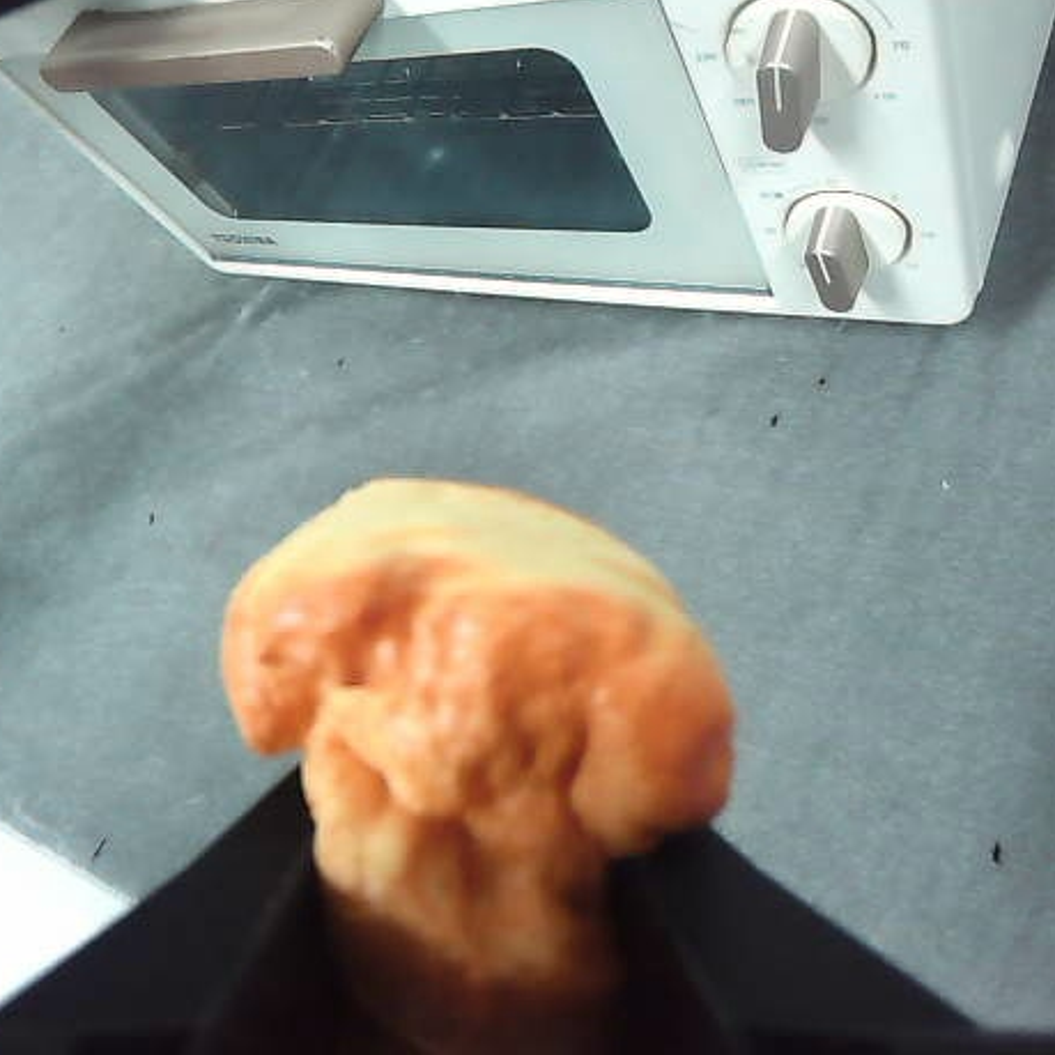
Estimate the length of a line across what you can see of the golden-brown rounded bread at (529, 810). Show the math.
Real size ≈ 5.1 cm
Opposite edges: (385, 480), (609, 994)
Size in the image = √((609 - 385)² + (994 - 480)²) = 561 px
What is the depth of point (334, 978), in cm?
9.4
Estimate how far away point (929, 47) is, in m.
0.242
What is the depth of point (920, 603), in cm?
33.7
